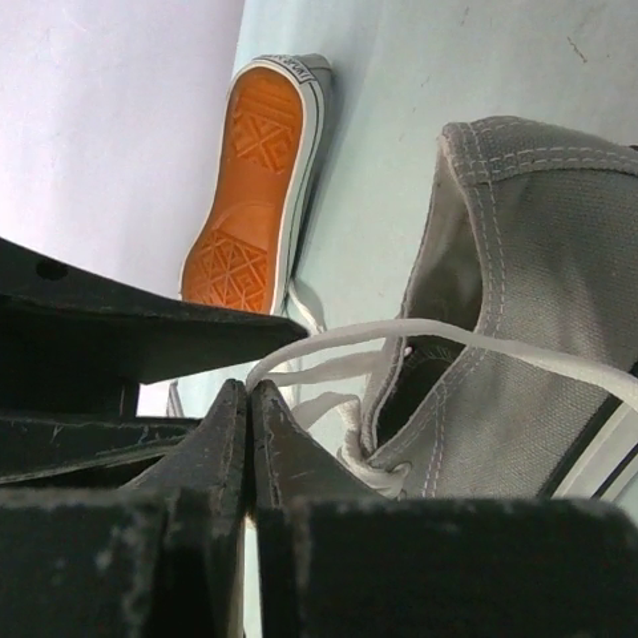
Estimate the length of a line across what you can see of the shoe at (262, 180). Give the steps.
Real size ≈ 6.5 cm
Opposite edges: (219, 169), (309, 192)
Size in pixels = √((309 − 219)² + (192 − 169)²) = 93 px
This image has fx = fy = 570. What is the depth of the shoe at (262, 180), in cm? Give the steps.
Distance = focal length × real size / size in pixels = 570 × 6.5 / 93 = 39.8 cm
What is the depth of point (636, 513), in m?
0.158
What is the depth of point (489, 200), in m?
0.131
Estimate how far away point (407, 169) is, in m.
0.293
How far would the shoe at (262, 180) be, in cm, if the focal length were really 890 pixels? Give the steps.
Distance = focal length × real size / size in pixels = 890 × 6.5 / 93 = 62.2 cm
